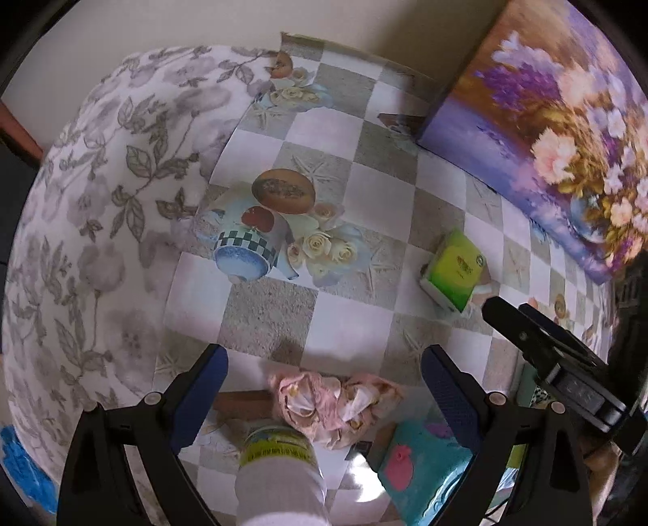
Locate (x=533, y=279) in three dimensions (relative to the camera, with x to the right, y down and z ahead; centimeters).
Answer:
(28.2, 0.3, 24.5)

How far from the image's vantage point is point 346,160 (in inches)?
8.32

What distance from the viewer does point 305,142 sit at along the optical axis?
206 mm

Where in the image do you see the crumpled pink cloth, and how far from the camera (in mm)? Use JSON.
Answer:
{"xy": [335, 400], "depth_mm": 157}

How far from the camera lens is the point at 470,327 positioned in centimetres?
21.7

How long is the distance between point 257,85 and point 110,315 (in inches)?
10.77

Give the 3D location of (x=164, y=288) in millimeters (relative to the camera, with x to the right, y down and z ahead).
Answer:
(-128, 8, 171)

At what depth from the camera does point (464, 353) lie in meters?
0.213

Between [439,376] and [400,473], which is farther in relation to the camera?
[400,473]

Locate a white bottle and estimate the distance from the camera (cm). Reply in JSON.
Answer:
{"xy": [280, 474], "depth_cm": 10.8}

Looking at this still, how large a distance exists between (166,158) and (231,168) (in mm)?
71

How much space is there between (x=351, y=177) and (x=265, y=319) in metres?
0.143

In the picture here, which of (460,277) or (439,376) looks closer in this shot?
(439,376)

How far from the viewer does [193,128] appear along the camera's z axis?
0.188 meters

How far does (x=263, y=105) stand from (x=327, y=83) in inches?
3.02

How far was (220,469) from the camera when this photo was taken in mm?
159

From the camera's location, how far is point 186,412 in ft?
0.225

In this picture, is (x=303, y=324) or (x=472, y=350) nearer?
(x=303, y=324)

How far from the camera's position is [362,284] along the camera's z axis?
20.1 cm
